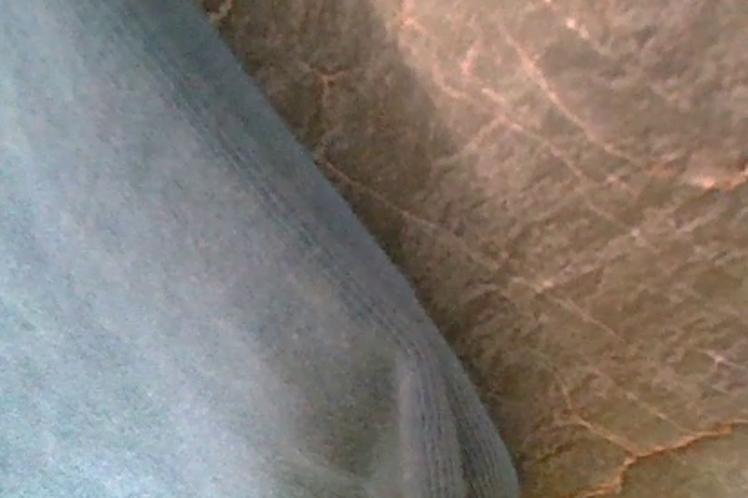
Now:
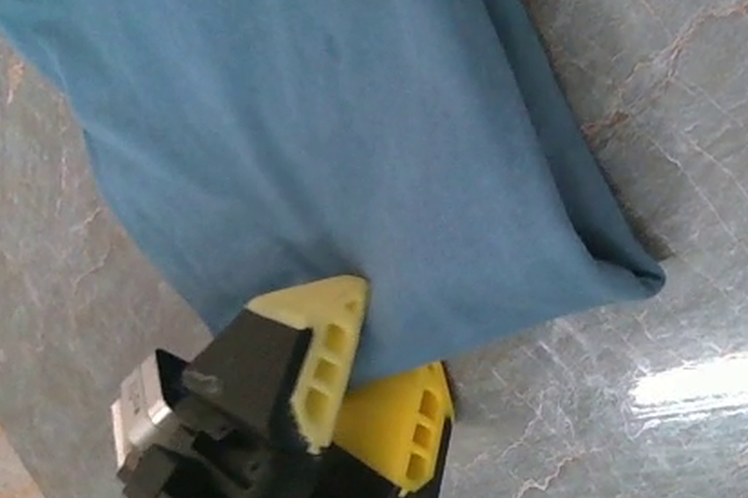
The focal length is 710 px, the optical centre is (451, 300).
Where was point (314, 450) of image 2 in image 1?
out of view
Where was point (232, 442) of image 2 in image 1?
out of view
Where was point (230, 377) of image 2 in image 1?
moved
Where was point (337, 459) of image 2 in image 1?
out of view
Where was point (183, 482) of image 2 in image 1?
out of view
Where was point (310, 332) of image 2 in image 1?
moved
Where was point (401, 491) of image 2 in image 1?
out of view
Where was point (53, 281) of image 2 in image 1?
out of view
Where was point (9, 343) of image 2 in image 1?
out of view
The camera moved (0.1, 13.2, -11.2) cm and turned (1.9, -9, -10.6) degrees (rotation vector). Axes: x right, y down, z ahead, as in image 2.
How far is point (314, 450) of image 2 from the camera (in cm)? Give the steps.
In image 1: out of view, so can't triangulate
Depth by eye ≈ 22.0 cm
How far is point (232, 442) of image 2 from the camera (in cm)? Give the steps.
In image 1: out of view, so can't triangulate
Depth by eye ≈ 22.0 cm
